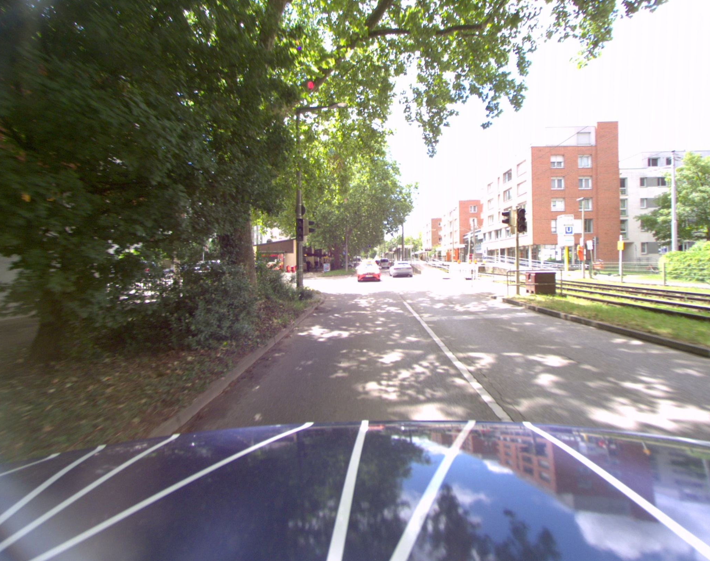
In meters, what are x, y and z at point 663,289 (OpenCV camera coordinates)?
(13.95, 0.42, 13.78)

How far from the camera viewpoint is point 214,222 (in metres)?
4.42

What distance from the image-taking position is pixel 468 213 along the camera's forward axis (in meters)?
71.6

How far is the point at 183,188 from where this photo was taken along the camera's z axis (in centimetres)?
476

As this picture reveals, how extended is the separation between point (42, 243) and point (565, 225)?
92.1ft

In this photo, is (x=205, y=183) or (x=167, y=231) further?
(x=205, y=183)

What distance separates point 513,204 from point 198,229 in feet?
159

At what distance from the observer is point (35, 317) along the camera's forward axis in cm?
368

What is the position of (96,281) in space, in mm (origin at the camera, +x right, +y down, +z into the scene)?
(-2911, 0, 3680)

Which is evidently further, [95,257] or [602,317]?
[602,317]

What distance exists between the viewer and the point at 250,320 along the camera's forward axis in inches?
253

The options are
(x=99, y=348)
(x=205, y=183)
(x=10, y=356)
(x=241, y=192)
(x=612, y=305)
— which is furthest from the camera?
(x=612, y=305)

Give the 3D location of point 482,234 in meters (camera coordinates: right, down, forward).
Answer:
(24.91, -9.06, 60.22)

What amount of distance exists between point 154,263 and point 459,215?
244 ft

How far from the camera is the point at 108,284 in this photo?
4.12m

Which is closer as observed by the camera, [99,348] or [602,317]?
[99,348]

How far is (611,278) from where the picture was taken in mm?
17580

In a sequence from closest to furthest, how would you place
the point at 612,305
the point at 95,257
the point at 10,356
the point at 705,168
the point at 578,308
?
the point at 95,257
the point at 10,356
the point at 578,308
the point at 612,305
the point at 705,168

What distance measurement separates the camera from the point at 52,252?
10.8ft

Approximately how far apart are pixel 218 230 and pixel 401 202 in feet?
112

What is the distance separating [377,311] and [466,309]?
276cm

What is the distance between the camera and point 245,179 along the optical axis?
15.3 feet

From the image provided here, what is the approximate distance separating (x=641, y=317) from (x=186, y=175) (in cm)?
1030
